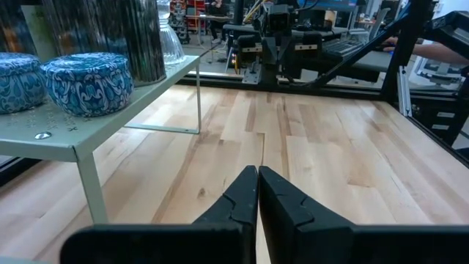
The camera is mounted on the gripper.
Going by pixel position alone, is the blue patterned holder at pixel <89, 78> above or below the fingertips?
above

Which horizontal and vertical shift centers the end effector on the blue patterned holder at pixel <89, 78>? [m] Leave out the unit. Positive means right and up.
-0.127, +0.034

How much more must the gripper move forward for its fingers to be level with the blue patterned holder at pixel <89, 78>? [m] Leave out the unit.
0.093

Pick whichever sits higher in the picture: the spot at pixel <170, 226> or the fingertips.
the fingertips

